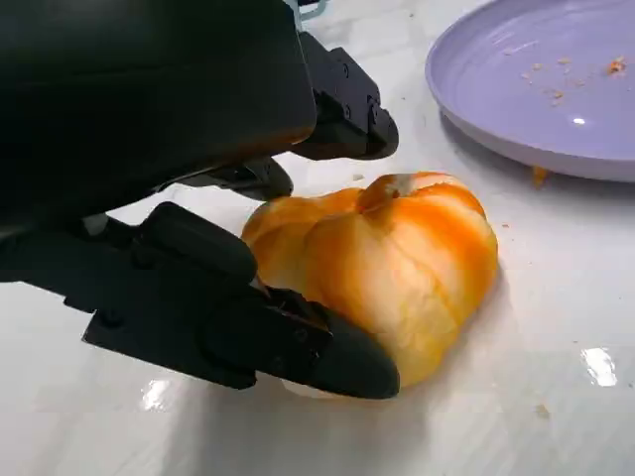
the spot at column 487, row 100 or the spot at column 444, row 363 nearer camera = The spot at column 444, row 363
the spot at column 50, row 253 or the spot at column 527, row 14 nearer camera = The spot at column 50, row 253
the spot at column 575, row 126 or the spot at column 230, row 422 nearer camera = The spot at column 230, row 422
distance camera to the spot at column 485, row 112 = 0.205 m
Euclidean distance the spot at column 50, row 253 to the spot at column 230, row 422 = 0.096 m
